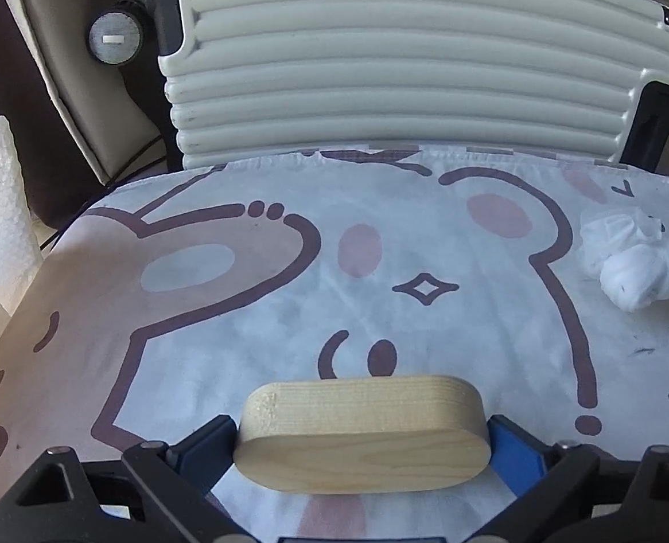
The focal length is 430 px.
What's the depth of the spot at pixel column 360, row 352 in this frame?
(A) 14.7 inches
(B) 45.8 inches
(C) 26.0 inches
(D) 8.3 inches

D

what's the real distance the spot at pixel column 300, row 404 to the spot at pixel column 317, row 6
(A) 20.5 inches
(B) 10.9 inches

B

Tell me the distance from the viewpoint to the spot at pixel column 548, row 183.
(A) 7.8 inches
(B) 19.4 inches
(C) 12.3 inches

C

